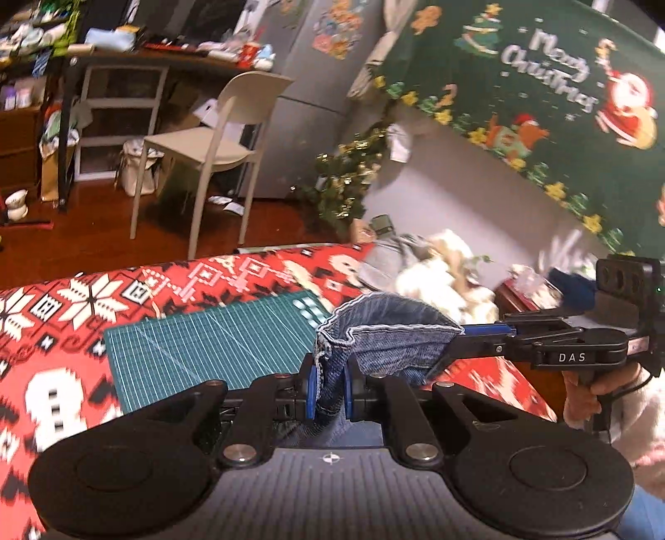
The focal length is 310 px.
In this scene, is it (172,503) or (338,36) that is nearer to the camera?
(172,503)

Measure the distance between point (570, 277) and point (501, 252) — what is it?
0.39 m

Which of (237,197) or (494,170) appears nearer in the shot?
(494,170)

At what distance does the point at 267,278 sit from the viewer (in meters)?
0.46

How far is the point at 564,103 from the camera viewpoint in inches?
28.29

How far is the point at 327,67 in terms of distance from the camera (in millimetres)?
1276

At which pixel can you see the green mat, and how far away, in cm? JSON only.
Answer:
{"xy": [200, 349], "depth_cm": 32.0}

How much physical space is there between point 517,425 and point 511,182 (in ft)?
4.37

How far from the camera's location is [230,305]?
387 mm

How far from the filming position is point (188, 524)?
3.8cm

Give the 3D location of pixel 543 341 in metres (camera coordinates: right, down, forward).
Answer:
(0.153, 0.037, 0.184)

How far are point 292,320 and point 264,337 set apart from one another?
0.173 feet

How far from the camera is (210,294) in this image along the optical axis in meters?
0.39

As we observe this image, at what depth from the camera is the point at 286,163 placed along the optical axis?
5.267ft

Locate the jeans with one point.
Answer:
(387, 337)

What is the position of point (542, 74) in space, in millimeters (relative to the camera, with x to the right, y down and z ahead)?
(782, -802, 733)

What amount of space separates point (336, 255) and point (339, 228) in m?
1.04

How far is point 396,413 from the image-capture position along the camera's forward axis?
3.03 inches

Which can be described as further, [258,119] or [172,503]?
[258,119]

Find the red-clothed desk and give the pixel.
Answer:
[62,316]
